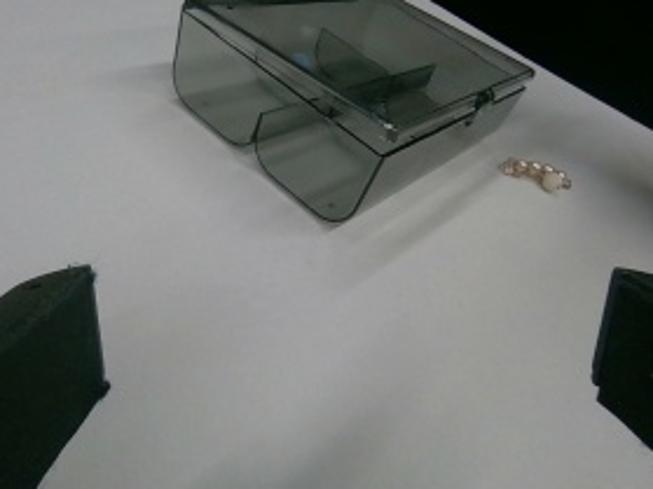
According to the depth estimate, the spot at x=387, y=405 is 17 centimetres from the camera.
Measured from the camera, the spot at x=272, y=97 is 22 centimetres away.
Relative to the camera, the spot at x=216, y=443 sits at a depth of 14 centimetres.
